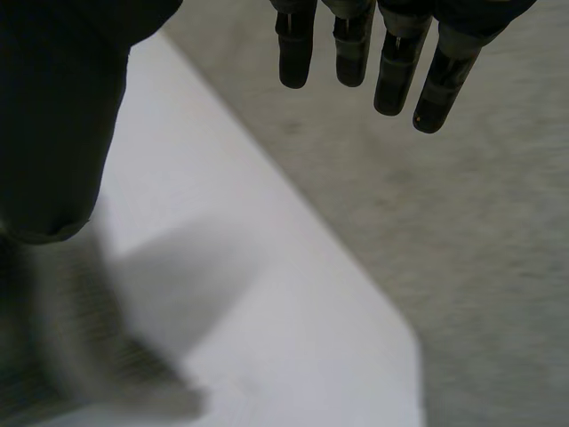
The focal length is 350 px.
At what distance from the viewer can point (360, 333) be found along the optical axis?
487mm

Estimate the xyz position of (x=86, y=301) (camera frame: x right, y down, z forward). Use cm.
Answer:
(-13.3, 6.2, 23.7)

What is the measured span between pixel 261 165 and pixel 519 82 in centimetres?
40.1

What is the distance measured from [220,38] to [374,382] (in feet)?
1.95

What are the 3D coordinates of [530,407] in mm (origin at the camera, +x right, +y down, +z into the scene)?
(434, 344, 606)

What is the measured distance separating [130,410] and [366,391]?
28.7 cm

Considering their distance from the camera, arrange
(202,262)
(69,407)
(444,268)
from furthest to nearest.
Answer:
1. (444,268)
2. (202,262)
3. (69,407)

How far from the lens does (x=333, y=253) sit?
1.950ft

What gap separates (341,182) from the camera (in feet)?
2.01

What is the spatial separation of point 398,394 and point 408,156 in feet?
1.15

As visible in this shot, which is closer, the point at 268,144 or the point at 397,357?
the point at 397,357

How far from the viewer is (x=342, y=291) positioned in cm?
53.0

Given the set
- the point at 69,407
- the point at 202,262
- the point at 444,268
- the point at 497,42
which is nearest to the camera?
the point at 69,407

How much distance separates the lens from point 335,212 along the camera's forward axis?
2.070ft

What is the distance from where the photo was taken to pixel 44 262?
0.23 metres

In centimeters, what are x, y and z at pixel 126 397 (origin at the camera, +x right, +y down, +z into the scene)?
(-9.7, 11.7, 21.8)

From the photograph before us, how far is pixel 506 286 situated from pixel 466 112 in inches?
11.41

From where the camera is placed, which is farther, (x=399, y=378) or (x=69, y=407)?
(x=399, y=378)

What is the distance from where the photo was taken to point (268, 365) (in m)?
0.32

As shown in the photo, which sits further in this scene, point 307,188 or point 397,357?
point 307,188

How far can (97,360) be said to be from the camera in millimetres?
218

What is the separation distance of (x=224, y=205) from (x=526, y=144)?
0.44m

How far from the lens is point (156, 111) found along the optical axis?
0.45m
